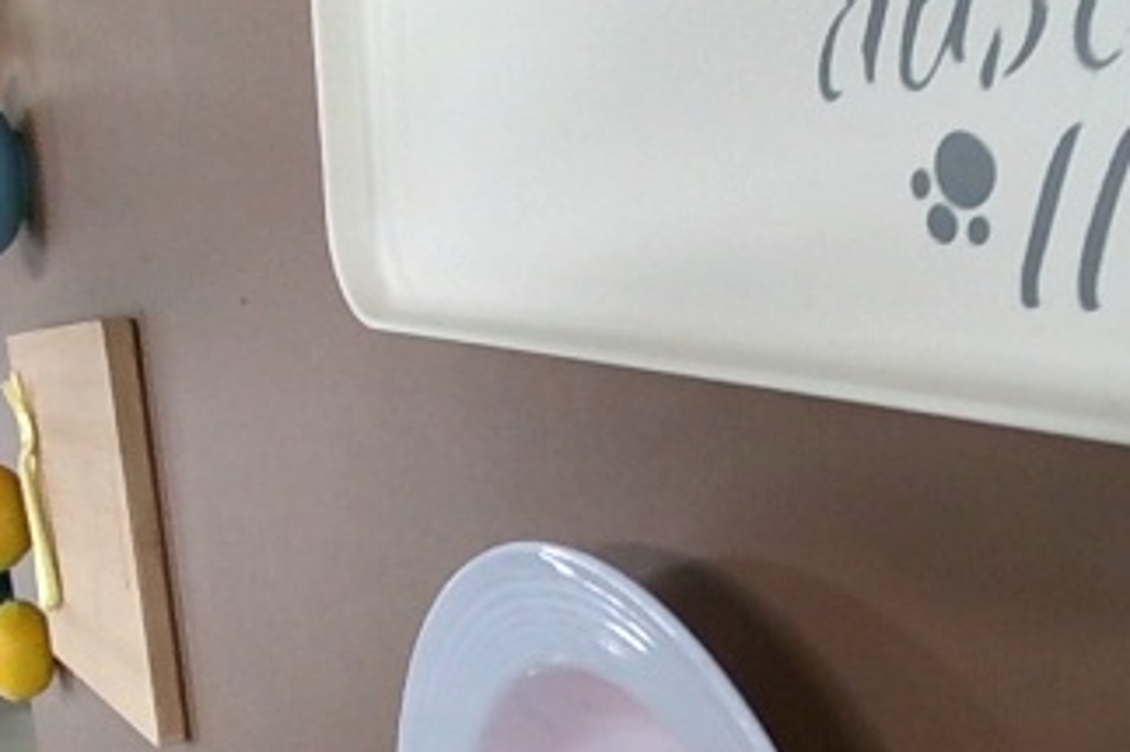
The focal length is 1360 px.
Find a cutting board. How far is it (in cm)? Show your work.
Location: (82, 372)
Edges: (70, 328), (131, 722)
Apparent span = sqrt((131 - 70)^2 + (722 - 328)^2) = 399 px
Actual span: about 23.6 cm
Distance from the camera = focal length * actual span / apparent span = 1360 * 23.6 / 399 = 80.4 cm
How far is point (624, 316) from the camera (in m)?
0.324
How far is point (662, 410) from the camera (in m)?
0.323
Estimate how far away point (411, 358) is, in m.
0.437
